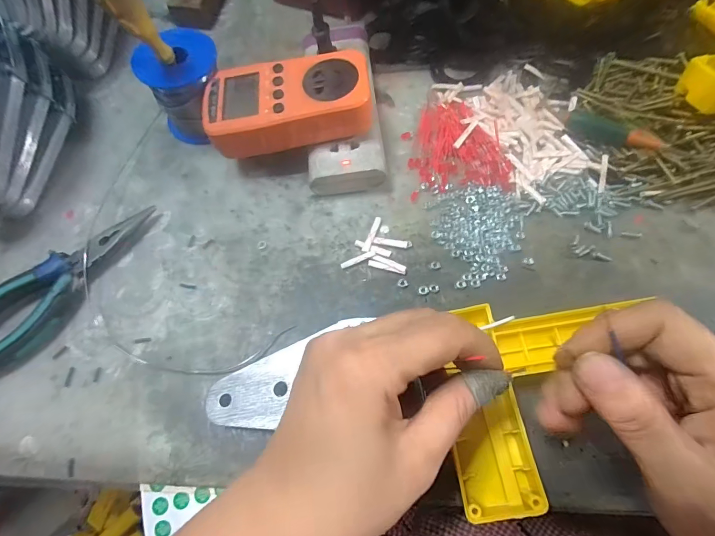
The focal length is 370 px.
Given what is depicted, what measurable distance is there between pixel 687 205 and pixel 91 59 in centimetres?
55.7

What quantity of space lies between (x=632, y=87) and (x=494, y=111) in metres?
0.129

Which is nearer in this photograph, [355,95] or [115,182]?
[355,95]

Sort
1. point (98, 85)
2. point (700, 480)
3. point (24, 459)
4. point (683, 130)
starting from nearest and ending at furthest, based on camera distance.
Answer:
point (700, 480)
point (24, 459)
point (683, 130)
point (98, 85)

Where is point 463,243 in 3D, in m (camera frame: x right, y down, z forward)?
(0.083, -0.019, 0.288)

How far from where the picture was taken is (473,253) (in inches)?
11.18

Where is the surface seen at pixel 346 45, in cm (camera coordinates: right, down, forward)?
(-1.0, -20.5, 34.2)

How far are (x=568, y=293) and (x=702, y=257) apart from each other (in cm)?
10.9

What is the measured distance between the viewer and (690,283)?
0.273m

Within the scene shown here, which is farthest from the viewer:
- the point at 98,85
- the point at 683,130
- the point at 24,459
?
the point at 98,85

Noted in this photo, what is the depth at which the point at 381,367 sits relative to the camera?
0.439ft

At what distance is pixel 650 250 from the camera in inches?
11.26

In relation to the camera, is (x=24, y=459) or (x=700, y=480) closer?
(x=700, y=480)

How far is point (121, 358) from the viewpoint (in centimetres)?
26.0

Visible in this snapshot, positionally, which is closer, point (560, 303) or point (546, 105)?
point (560, 303)

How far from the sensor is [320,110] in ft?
0.895

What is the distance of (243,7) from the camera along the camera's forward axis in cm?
42.3

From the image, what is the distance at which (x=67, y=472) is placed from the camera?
23.0 cm

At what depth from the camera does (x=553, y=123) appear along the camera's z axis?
33.0 centimetres

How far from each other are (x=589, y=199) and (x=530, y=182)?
48mm

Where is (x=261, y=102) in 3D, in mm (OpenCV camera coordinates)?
(-72, -124, 277)

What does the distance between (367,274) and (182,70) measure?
0.730 ft

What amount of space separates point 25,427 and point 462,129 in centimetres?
39.0
